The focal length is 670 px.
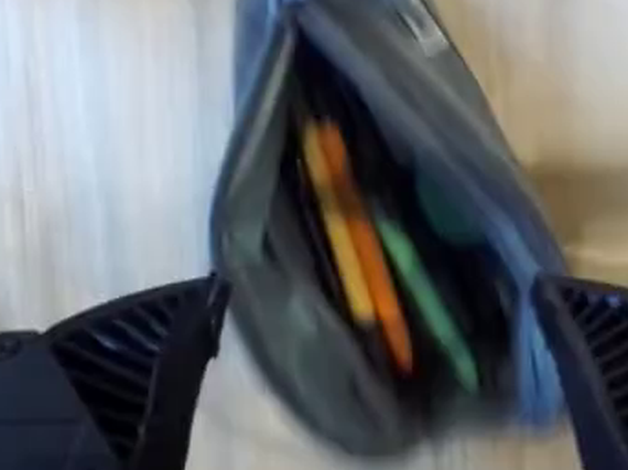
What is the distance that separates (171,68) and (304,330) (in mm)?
145

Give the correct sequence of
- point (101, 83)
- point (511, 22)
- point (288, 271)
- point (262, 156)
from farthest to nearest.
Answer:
1. point (101, 83)
2. point (511, 22)
3. point (288, 271)
4. point (262, 156)

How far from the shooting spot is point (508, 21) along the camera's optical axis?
0.289 m

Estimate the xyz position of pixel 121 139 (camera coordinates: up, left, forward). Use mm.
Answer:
(46, 92, 335)

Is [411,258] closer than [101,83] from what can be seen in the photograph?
Yes

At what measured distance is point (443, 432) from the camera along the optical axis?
0.319 meters

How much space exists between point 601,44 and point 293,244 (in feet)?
0.518

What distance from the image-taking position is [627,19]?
10.96 inches

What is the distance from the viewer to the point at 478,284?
10.72 inches

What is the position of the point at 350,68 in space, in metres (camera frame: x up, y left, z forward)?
(0.053, -0.012, 0.215)

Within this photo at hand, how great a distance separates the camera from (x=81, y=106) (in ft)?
1.106

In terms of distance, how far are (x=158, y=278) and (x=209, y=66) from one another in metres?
0.106

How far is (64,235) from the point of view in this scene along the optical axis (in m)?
0.347

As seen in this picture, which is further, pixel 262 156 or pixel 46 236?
pixel 46 236

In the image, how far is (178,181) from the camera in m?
0.331

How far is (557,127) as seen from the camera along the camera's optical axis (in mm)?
290

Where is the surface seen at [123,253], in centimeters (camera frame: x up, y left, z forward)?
(-0.9, 9.3, 34.2)

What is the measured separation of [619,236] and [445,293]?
0.285ft

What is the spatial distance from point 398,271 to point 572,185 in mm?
90

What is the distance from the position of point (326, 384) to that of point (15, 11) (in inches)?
9.18

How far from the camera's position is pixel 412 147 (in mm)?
220

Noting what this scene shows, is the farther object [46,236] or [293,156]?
[46,236]

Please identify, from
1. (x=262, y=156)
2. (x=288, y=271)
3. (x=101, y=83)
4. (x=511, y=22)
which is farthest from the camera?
(x=101, y=83)
